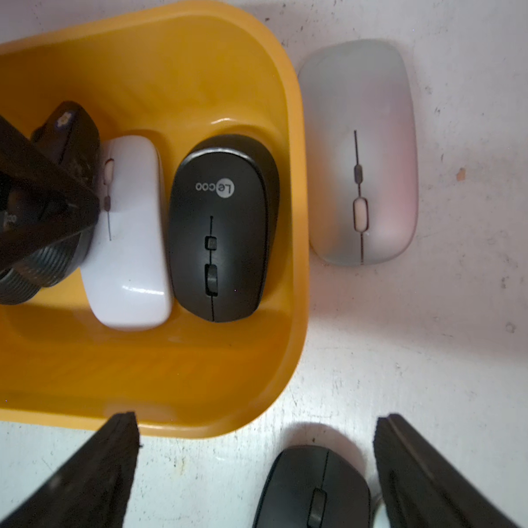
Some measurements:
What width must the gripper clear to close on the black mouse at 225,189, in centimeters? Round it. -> 6 cm
